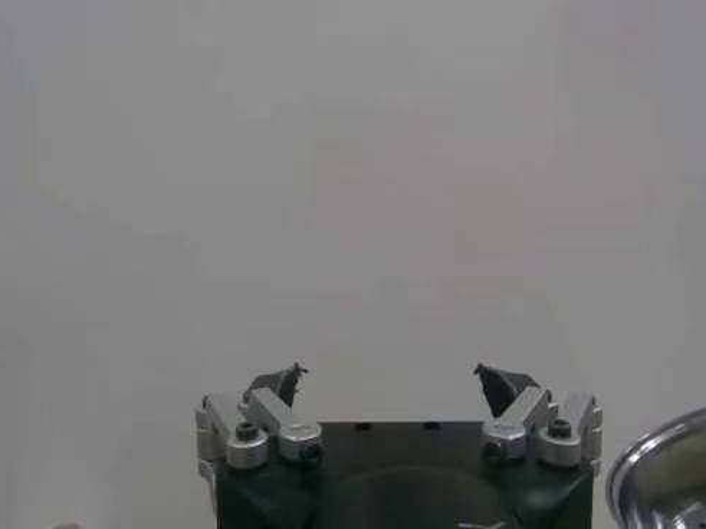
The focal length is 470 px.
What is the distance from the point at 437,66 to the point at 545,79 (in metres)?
0.146

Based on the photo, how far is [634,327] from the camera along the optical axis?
614 millimetres

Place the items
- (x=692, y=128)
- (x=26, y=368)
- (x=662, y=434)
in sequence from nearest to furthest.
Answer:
(x=662, y=434), (x=692, y=128), (x=26, y=368)

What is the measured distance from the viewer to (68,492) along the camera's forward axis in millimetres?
676

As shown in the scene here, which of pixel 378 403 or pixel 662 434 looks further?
pixel 378 403

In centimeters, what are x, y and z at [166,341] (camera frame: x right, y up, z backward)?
(-26.1, -10.7, -66.6)

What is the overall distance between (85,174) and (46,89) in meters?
0.134

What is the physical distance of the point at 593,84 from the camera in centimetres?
62.6

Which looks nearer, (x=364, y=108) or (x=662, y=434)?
(x=662, y=434)

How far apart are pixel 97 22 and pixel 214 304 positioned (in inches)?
16.91

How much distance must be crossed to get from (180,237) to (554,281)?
1.688 feet

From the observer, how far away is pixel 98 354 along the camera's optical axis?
26.56 inches

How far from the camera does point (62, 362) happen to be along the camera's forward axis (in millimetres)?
680

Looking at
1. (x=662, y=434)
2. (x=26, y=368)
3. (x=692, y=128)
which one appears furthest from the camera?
(x=26, y=368)

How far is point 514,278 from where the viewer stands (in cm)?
62.8

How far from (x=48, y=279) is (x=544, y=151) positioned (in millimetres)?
717

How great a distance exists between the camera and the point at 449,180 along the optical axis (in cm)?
63.7

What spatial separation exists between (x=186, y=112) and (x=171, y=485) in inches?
20.48

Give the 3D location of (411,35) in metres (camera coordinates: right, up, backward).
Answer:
(0.081, 0.313, -0.643)

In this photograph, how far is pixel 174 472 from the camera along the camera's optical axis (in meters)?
0.662

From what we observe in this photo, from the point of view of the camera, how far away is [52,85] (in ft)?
2.228

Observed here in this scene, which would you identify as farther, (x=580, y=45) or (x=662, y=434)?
(x=580, y=45)

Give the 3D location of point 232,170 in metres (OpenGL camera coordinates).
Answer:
(-0.167, 0.130, -0.659)
